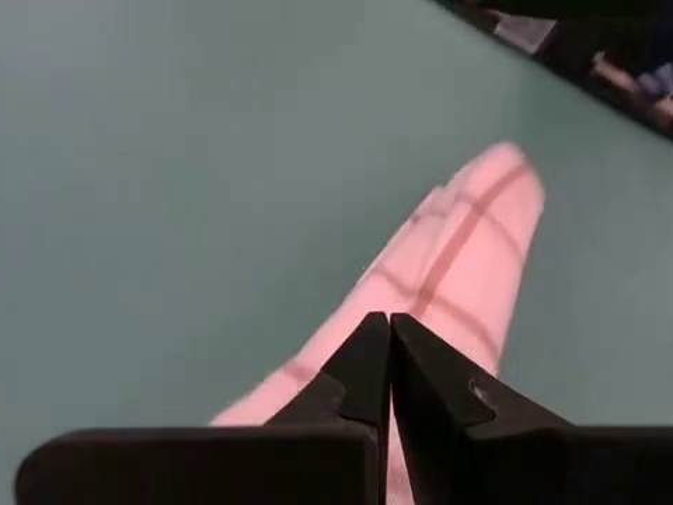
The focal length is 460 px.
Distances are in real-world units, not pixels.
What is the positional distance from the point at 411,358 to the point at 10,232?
7.31 inches

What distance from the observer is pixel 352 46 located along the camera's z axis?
0.40 m

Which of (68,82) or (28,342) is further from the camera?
(68,82)

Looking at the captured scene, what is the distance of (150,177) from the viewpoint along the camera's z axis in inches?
9.18

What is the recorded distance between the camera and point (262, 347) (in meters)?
0.19

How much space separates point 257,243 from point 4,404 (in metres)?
0.12

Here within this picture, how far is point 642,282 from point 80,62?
0.39 meters

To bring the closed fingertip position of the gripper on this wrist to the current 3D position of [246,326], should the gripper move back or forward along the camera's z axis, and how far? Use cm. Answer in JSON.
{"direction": "forward", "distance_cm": 8.6}

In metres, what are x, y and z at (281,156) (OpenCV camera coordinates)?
(-0.033, -0.058, 0.276)

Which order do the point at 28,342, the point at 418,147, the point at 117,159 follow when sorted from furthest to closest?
the point at 418,147
the point at 117,159
the point at 28,342

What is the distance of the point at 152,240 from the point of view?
0.684 feet

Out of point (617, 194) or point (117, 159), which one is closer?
point (117, 159)

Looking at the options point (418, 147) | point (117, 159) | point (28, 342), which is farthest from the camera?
point (418, 147)

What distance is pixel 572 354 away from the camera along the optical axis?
24.6cm

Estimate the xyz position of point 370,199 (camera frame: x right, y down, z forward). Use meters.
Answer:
(0.021, -0.032, 0.276)

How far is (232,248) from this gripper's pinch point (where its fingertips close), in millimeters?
130

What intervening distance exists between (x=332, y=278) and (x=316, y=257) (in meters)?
0.01

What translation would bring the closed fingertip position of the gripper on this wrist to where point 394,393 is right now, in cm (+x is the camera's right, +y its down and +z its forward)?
(0.0, 0.9, -1.7)

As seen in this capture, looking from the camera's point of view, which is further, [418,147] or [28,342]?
[418,147]

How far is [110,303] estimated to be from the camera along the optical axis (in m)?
0.18

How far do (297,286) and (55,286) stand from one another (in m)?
0.10

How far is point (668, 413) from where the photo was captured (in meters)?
0.24

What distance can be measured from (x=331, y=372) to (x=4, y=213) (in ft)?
0.61

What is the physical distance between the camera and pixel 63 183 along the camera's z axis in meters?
0.21

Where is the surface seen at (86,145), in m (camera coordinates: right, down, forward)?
(-0.128, -0.055, 0.233)

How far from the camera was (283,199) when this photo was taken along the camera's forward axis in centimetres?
25.3

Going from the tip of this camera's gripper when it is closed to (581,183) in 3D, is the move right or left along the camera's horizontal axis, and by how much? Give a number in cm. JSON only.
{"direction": "right", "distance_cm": 18.5}
